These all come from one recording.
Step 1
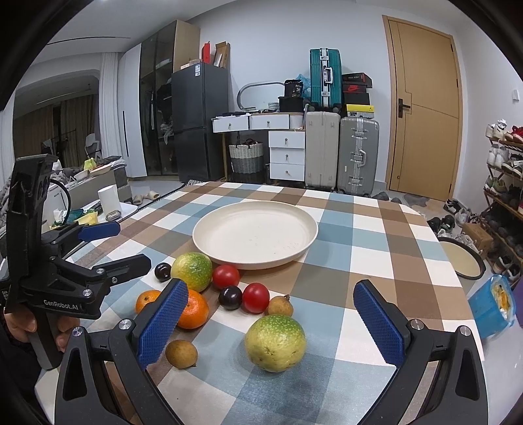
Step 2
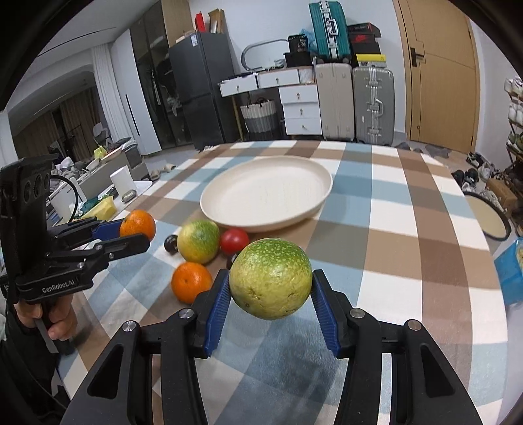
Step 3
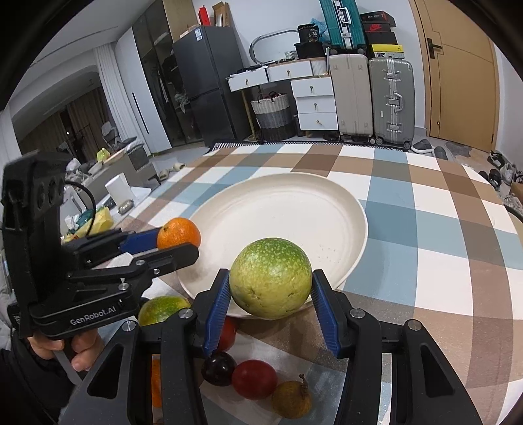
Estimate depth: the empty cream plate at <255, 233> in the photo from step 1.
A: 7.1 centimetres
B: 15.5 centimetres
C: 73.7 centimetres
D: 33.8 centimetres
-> D
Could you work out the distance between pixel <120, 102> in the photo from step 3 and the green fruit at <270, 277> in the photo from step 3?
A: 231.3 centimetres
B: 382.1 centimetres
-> B
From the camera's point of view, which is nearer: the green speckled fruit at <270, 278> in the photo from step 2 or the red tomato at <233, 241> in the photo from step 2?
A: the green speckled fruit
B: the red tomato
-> A
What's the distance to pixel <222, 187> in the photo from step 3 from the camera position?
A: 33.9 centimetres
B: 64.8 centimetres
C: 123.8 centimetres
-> A
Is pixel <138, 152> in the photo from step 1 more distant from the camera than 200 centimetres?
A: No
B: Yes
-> B
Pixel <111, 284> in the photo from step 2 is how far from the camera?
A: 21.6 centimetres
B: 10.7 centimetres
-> A
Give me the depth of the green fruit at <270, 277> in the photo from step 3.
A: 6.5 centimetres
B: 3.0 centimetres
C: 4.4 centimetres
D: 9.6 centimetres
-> D
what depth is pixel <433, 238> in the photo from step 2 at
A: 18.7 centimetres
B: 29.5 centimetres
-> A
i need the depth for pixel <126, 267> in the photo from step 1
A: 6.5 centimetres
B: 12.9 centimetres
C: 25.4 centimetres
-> B
